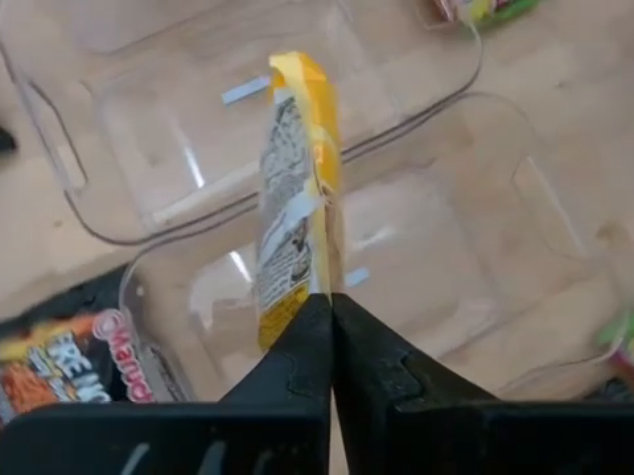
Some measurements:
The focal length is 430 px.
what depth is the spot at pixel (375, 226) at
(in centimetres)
35.0 centimetres.
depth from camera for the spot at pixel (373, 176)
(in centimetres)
35.4 centimetres.
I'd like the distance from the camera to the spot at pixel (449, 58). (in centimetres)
37.2 centimetres.
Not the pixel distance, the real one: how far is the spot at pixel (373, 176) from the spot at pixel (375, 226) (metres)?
0.041 metres.
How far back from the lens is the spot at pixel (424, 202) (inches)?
14.0 inches.
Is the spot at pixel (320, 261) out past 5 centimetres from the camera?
Yes.
